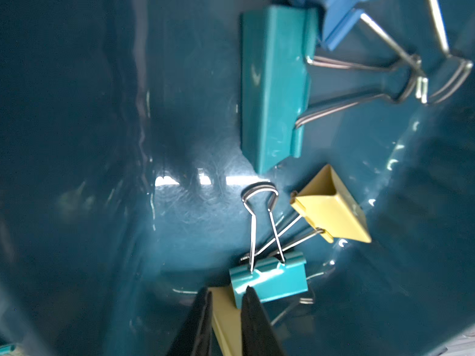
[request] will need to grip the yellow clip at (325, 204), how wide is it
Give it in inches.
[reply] 1.0 inches
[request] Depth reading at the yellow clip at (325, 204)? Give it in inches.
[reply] 4.2 inches
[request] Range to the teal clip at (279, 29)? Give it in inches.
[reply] 2.5 inches
